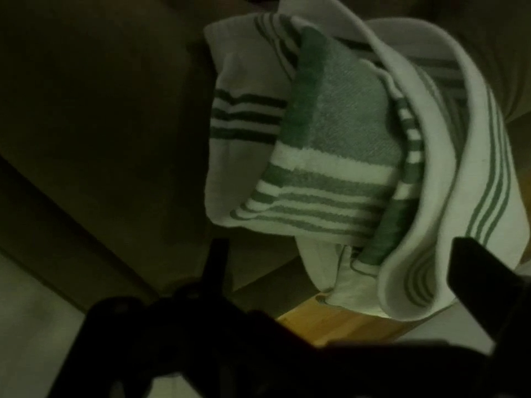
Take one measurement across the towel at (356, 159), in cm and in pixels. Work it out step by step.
Actual size ≈ 18.4 cm
Endpoints: (209, 160), (511, 159)
Apparent size = √((511 - 209)² + (160 - 159)²) = 302 px
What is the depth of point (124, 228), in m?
0.266
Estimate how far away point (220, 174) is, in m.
0.222
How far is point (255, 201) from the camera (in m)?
0.193
